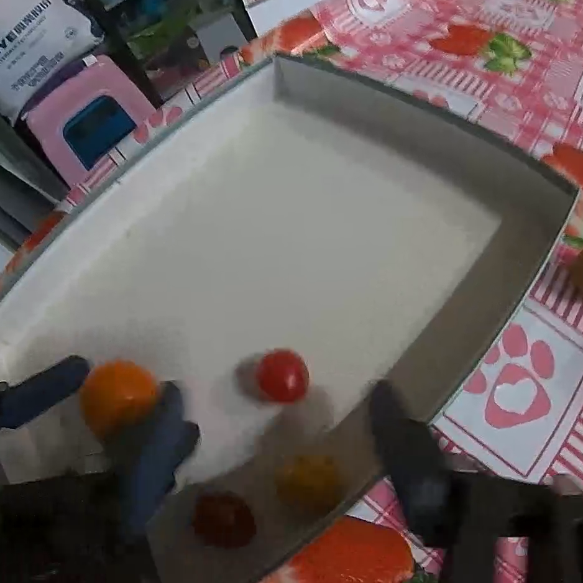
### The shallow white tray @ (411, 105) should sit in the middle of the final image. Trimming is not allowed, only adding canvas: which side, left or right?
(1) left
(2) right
(2) right

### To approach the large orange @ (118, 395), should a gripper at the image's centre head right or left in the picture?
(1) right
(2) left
(2) left

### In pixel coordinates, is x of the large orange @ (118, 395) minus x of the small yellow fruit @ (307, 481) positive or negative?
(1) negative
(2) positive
(1) negative

